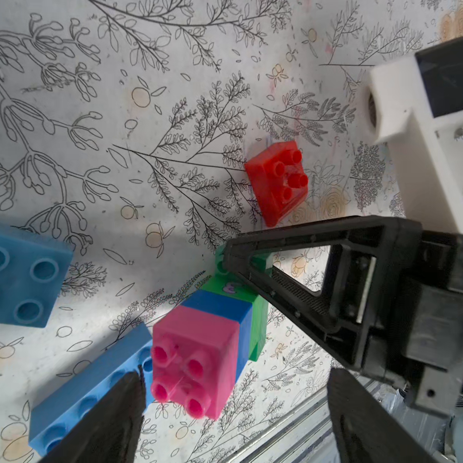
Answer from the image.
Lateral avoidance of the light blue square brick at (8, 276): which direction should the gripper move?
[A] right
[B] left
[A]
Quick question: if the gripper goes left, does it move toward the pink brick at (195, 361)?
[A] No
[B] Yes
[B]
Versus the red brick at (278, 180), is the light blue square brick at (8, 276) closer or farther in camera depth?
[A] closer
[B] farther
[A]
